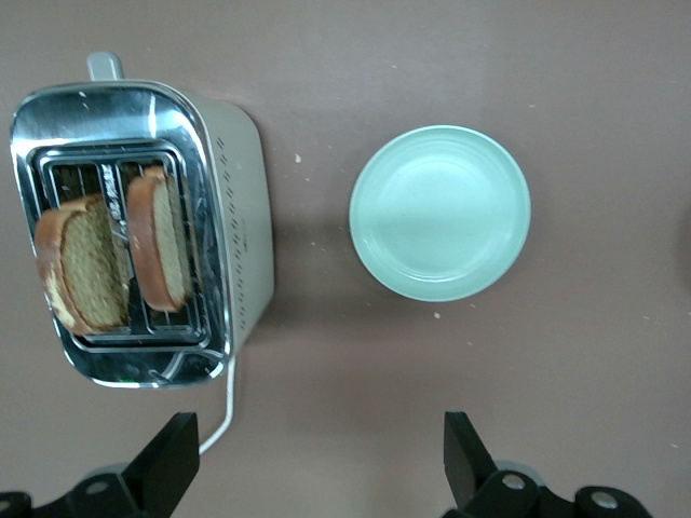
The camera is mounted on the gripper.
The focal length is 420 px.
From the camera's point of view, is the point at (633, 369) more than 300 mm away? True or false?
true
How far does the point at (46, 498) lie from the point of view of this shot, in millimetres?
The depth is 634 mm.
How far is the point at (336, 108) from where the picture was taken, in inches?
Roughly 18.3 in.
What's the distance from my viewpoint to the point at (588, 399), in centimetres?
About 55.1 cm.
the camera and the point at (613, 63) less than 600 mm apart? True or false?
true
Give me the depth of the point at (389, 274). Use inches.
The depth is 19.7 in.
